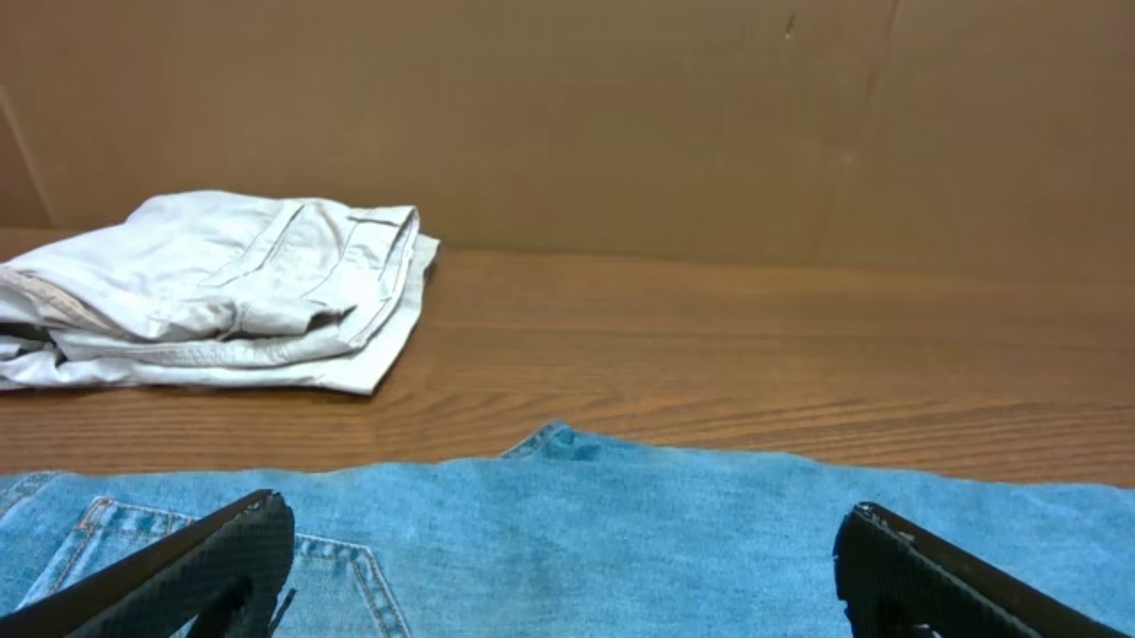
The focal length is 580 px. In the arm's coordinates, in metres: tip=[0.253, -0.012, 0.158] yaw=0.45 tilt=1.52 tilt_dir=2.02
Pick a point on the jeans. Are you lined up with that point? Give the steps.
Jeans: at (593, 534)
Going straight down, the gripper lands: below the picture
Gap right in the picture ≈ 0.031 m
Gap up in the picture ≈ 0.142 m
Picture right, in the arm's axes = (cos(yaw), sin(yaw)) = (cos(0.45), sin(0.45)) = (0.900, 0.435)
Picture up, in the arm's axes = (-sin(yaw), cos(yaw)) = (-0.435, 0.900)
Move = gap right · picture right + gap up · picture up = 0.031 · (0.900, 0.435) + 0.142 · (-0.435, 0.900) = (-0.034, 0.141) m
Target = tip + move = (0.253, -0.012) + (-0.034, 0.141) = (0.219, 0.129) m
Length of the move = √((-0.034)² + 0.141²) = 0.145 m
Lined up (within 0.02 m)? 0.145 ≥ 0.02, so no
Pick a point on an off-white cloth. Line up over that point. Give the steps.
Off-white cloth: at (234, 291)
Going straight down, the gripper lands: below the picture
Gap right in the picture ≈ -0.228 m
Gap up in the picture ≈ 0.301 m
Picture right, in the arm's axes = (cos(yaw), sin(yaw)) = (cos(0.45), sin(0.45)) = (0.900, 0.435)
Picture up, in the arm's axes = (-sin(yaw), cos(yaw)) = (-0.435, 0.900)
Move = gap right · picture right + gap up · picture up = -0.228 · (0.900, 0.435) + 0.301 · (-0.435, 0.900) = (-0.336, 0.172) m
Target = tip + move = (0.253, -0.012) + (-0.336, 0.172) = (-0.083, 0.160) m
Length of the move = √((-0.336)² + 0.172²) = 0.377 m
Lined up already (within 0.02 m)? 0.377 ≥ 0.02, so no
